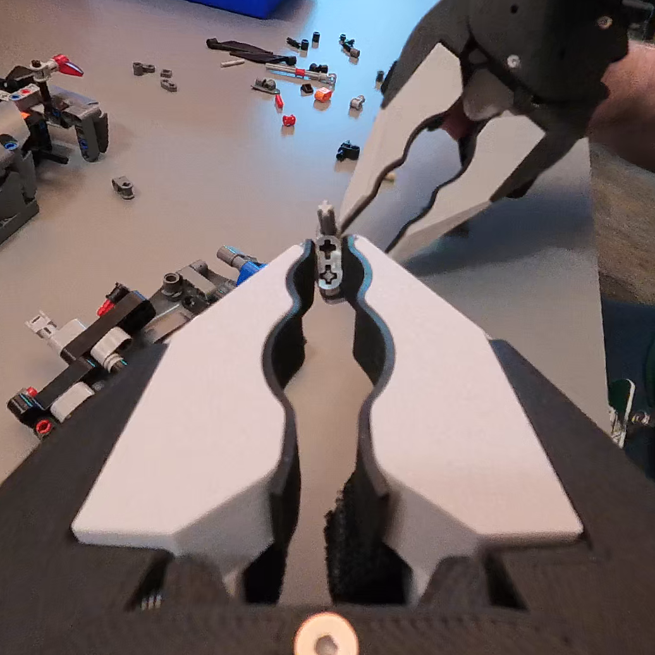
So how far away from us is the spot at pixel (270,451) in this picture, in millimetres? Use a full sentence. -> The distance from the camera to the spot at pixel (270,451) is 75 mm.
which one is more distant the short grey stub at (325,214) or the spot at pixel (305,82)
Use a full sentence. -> Seen from the camera, of the short grey stub at (325,214) and the spot at pixel (305,82) the further one is the spot at pixel (305,82).
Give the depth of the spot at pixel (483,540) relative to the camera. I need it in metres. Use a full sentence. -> In this image, the depth of the spot at pixel (483,540) is roughly 0.064 m.
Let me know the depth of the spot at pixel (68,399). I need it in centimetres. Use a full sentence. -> In camera coordinates, the spot at pixel (68,399) has a depth of 19.3 cm.
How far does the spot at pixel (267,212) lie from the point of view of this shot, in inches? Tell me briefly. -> The depth of the spot at pixel (267,212) is 12.2 in.
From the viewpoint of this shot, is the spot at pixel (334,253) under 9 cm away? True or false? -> false
